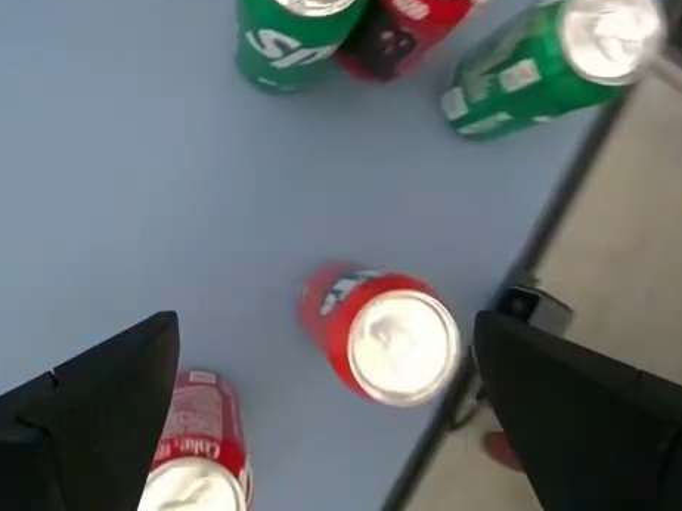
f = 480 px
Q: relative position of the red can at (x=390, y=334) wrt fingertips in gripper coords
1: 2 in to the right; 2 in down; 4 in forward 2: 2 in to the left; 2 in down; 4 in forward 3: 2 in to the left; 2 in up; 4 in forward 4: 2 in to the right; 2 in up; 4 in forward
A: 1: 2 in to the right; 2 in down; 4 in forward
